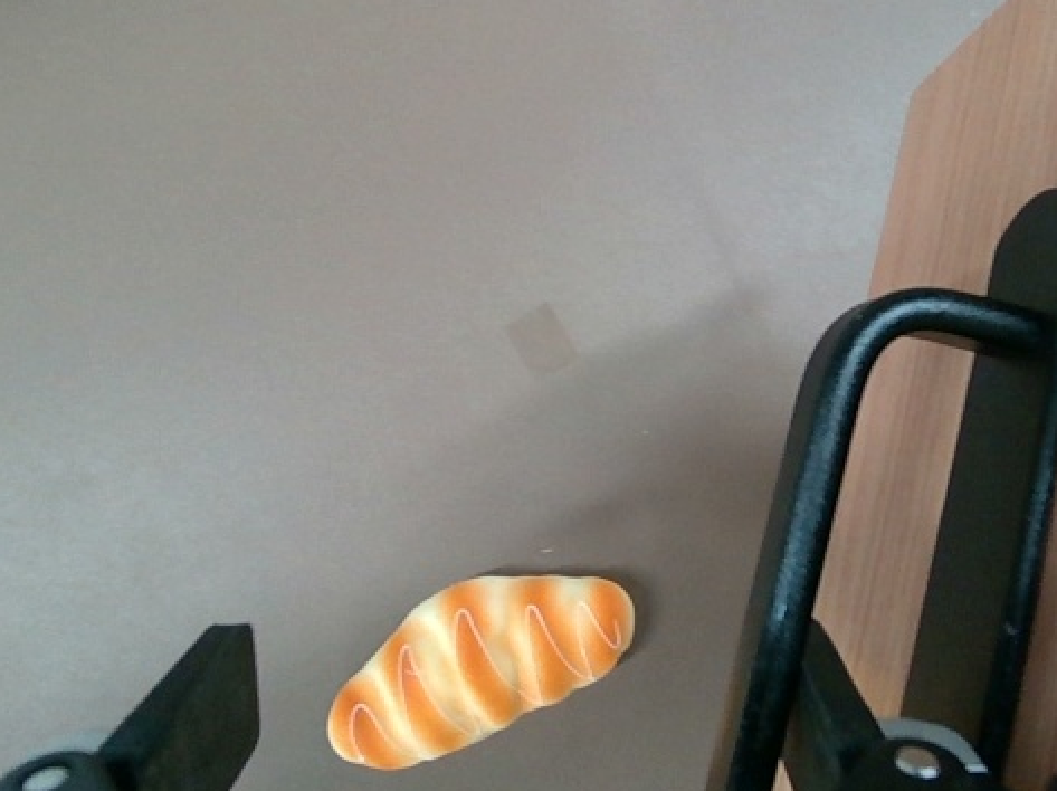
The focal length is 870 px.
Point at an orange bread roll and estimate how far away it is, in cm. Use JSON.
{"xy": [483, 671], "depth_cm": 34.5}
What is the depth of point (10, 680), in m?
0.377
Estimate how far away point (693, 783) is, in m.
0.372
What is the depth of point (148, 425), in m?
0.388
